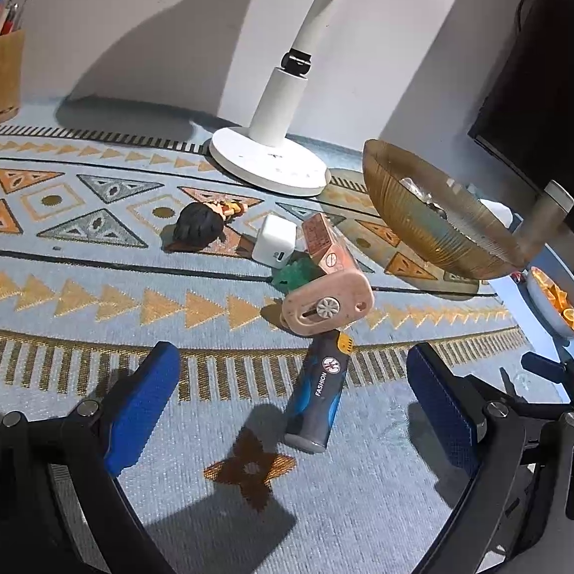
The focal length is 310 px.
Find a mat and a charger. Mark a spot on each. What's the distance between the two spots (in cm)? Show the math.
Mat: pixel (46, 325), depth ~ 12.2 cm
Charger: pixel (274, 241), depth ~ 21.5 cm
Difference across the image ~ 12.8 cm
Depth difference = 21.5 - 12.2 = 9.3 cm
Distance = sqrt(difference across the image**2 + depth difference**2) = sqrt(12.8**2 + 9.3**2) = 15.8 cm
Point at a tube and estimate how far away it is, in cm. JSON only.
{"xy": [318, 397], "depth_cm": 14.9}
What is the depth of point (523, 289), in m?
0.446
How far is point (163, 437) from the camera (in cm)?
11.3
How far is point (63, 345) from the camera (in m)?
0.120
